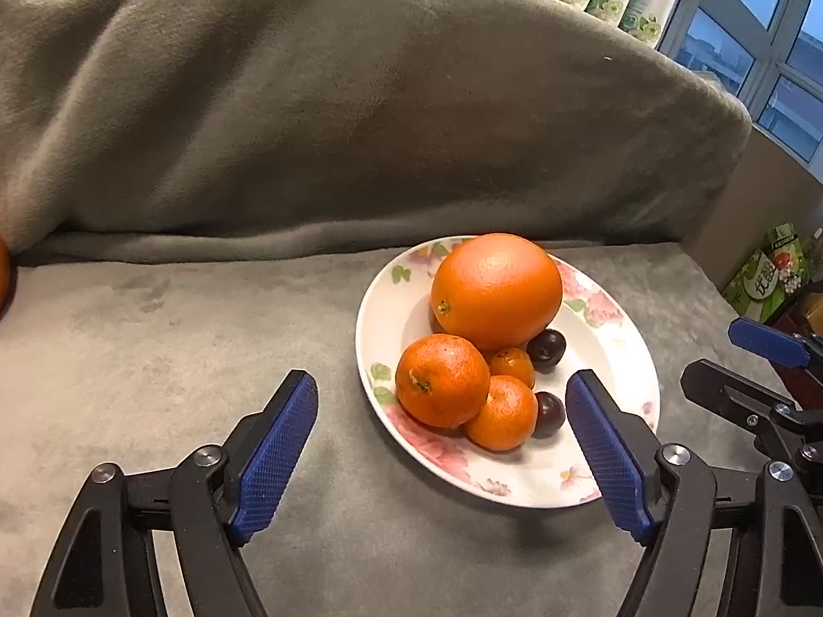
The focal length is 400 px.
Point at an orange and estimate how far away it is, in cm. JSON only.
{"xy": [498, 291], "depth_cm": 19.7}
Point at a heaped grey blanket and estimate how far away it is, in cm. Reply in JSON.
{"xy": [247, 81], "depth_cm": 17.2}
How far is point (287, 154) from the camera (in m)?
0.207
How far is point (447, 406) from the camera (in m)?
0.157
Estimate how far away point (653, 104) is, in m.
0.276
